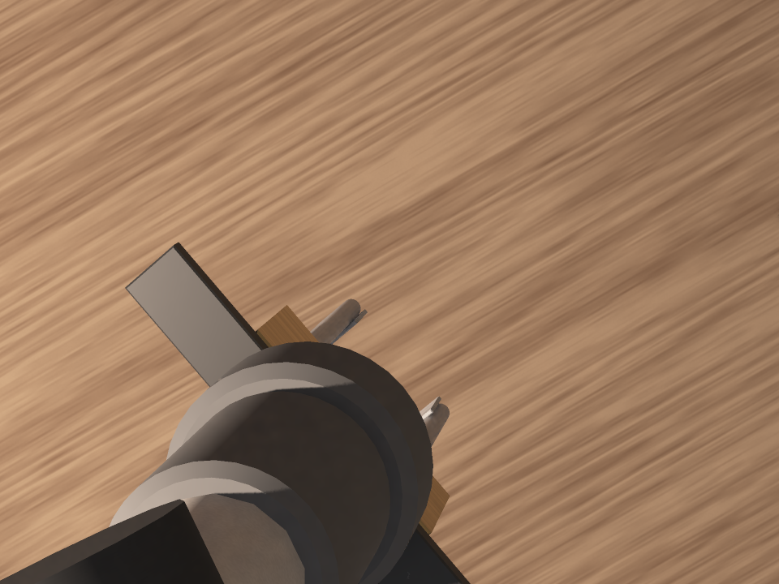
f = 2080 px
The image puts point (654, 521) at a depth of 89.2 cm.
From the camera's viewpoint, the farther of point (578, 216) and point (110, 565) is point (578, 216).
Looking through the camera, point (204, 563) is about 37.2 cm away.
From where the picture was taken, point (206, 335) is about 55.0 cm away.
Along the camera's viewing axis, point (53, 557) is 39.1 cm out.
The camera sees point (135, 560) at a depth of 35.7 cm.
